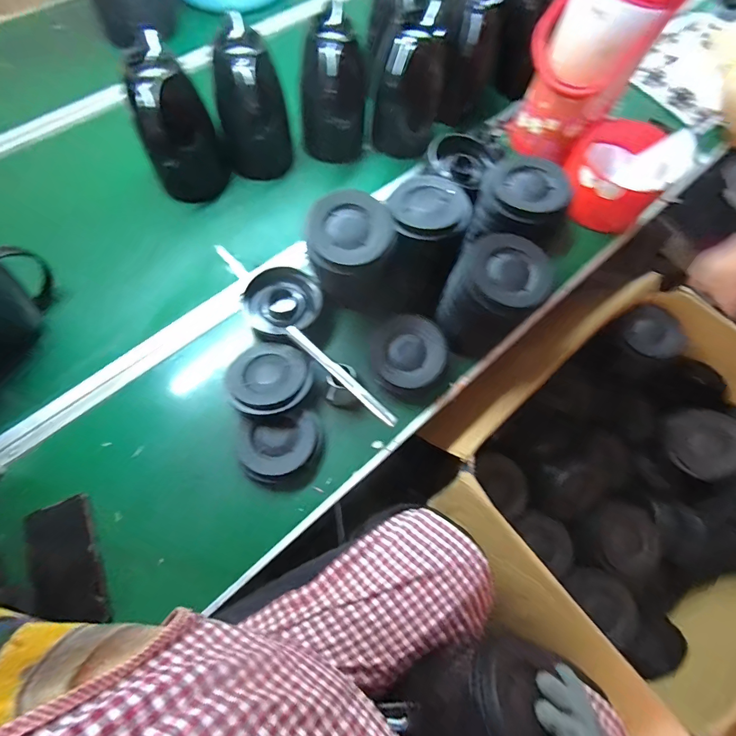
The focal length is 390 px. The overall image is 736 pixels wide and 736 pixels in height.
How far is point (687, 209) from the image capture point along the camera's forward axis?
1.013 metres

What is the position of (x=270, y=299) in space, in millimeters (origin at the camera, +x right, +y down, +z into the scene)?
(-155, -110, 617)

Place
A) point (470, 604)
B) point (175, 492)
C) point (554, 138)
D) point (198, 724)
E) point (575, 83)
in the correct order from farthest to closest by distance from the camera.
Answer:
point (554, 138) > point (575, 83) > point (175, 492) > point (470, 604) > point (198, 724)

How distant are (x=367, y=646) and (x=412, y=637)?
47 mm

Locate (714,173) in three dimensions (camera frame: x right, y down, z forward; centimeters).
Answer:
(84.6, -47.7, 94.8)

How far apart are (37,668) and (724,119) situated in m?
1.383

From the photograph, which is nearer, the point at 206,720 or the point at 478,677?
the point at 206,720

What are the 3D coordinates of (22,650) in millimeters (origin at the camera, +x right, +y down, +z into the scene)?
(-197, 160, 220)

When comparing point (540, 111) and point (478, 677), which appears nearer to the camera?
point (478, 677)

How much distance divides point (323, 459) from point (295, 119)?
0.613 meters

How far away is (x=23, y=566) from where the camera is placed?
1.552ft

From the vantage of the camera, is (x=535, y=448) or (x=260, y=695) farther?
(x=535, y=448)

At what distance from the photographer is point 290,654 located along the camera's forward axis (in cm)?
32.6

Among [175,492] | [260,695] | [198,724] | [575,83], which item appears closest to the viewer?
[198,724]

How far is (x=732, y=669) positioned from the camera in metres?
0.552

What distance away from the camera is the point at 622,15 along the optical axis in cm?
56.7

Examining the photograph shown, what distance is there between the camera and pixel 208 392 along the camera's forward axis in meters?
0.575

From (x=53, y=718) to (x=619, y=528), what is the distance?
0.791 metres

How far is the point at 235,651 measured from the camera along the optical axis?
293 mm

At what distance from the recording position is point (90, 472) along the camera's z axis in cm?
53.1

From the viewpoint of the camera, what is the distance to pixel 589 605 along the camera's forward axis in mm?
644

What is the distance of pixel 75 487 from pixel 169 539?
0.149 meters

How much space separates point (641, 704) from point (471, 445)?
382 millimetres
